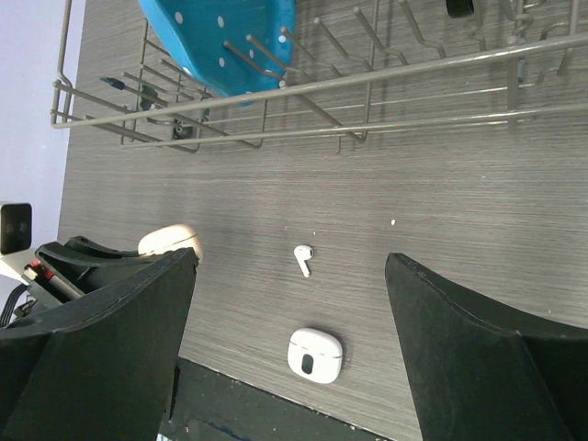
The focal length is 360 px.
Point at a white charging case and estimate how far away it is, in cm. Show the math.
Position in the image: (315, 353)
Opposite edges: (288, 349), (342, 362)
Span in pixels = √((342 − 288)² + (362 − 349)²) = 56 px
Actual span ≈ 5.2 cm
Depth = focal length × actual span / span in pixels = 360 × 5.2 / 56 = 33.4 cm
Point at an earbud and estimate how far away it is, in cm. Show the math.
Position in the image: (303, 252)
Opposite edges: (303, 245), (303, 274)
Span in pixels = 274 − 245 = 29 px
Actual span ≈ 2.9 cm
Depth = focal length × actual span / span in pixels = 360 × 2.9 / 29 = 36.0 cm
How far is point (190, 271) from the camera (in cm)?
14.9
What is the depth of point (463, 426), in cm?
8.4
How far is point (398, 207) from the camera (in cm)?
32.1
